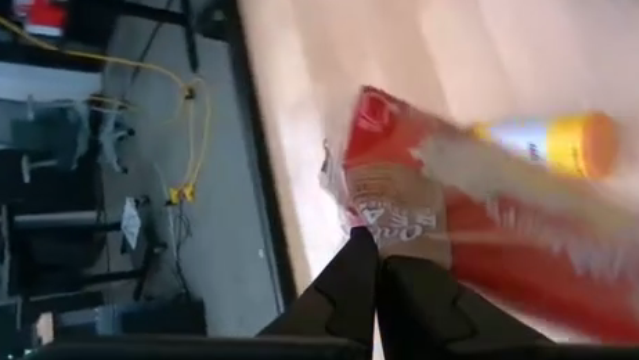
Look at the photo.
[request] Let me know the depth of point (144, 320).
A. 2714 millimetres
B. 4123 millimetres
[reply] A
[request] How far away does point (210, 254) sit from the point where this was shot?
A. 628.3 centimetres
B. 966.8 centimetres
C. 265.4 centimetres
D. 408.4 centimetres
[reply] C
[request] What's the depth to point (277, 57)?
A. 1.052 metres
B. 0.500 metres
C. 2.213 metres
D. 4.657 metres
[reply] B
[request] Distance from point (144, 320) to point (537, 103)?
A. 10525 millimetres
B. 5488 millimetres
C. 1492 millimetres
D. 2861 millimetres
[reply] D
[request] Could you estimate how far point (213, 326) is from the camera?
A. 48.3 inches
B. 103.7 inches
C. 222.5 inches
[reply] B
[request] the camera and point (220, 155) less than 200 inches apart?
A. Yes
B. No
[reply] A
